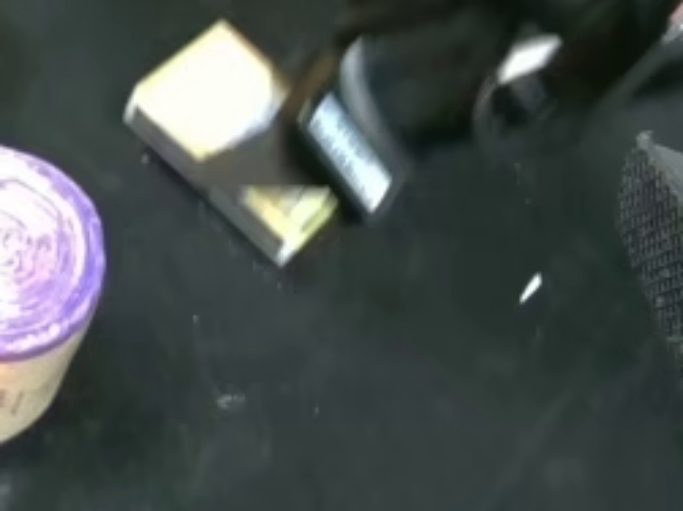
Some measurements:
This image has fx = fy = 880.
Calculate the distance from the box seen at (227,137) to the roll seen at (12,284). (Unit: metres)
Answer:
0.167 meters.
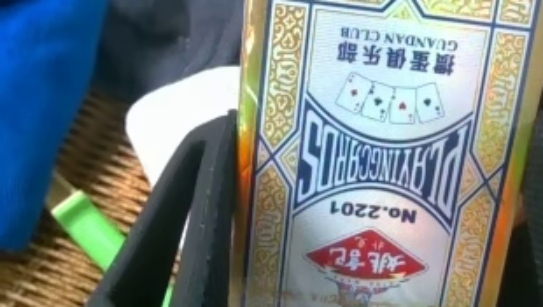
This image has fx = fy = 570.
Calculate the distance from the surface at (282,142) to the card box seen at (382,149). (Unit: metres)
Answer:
0.022 meters.
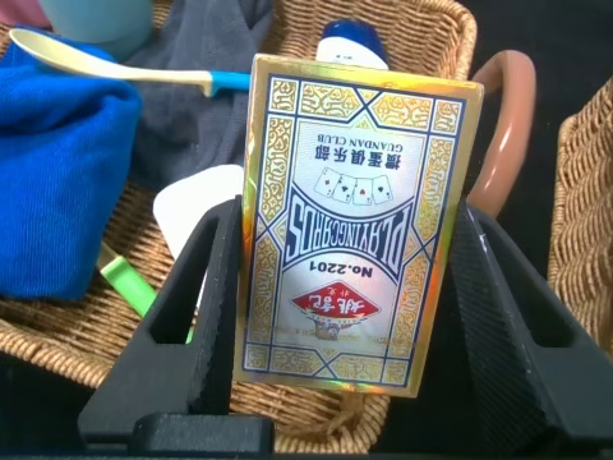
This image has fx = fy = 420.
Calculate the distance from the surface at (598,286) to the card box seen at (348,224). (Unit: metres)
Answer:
0.163 meters.
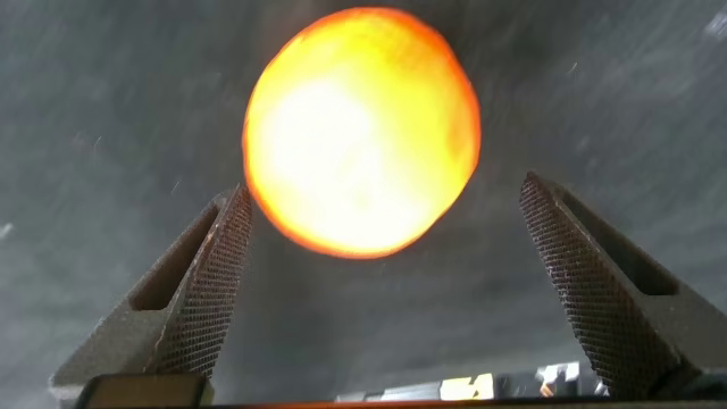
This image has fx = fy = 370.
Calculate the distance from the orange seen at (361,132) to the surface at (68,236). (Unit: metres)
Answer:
0.170 meters.
